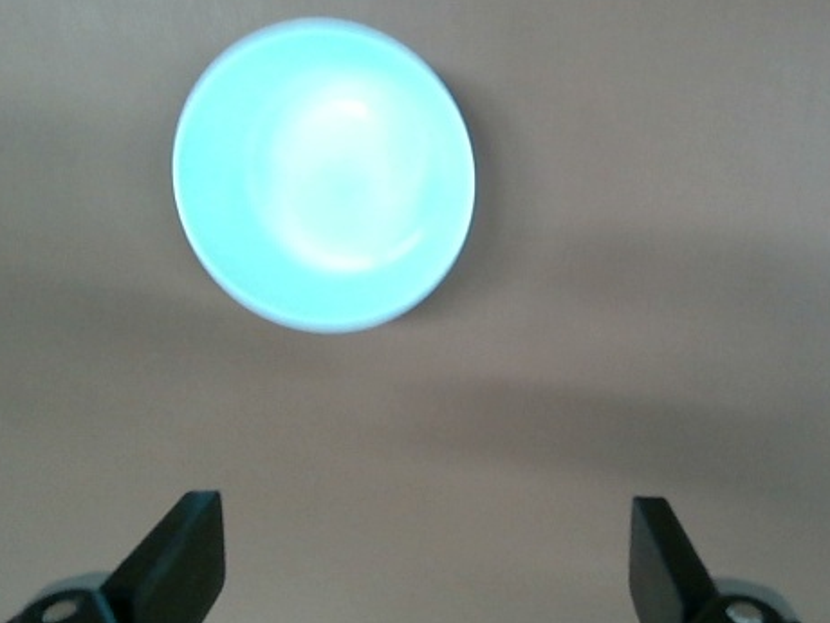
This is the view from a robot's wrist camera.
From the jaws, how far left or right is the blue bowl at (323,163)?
Left 0.055m

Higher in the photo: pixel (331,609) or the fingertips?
The fingertips

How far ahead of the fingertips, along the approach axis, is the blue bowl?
About 0.148m

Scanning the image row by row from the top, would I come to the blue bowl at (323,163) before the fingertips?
Yes

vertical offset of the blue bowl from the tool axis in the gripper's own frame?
Up 0.084m

